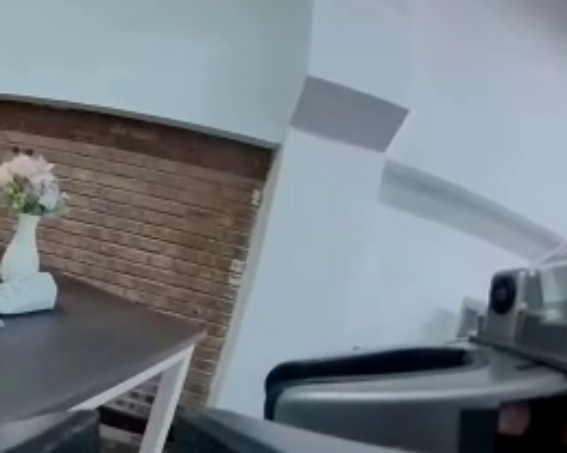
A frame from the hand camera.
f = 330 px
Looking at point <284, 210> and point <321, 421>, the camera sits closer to point <321, 421>.
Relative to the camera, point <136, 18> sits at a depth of 47 inches.
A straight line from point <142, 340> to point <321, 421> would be 25 inches long.
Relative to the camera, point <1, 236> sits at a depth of 43 inches.
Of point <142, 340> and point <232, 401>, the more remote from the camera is point <232, 401>.
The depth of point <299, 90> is 48 inches.
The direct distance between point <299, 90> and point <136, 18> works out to 29 inches.
